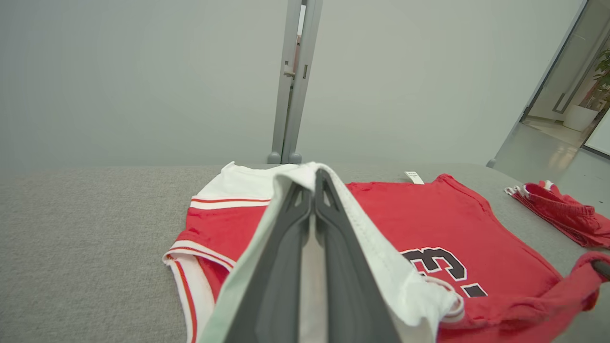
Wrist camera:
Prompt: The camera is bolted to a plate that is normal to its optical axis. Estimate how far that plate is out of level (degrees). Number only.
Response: 61

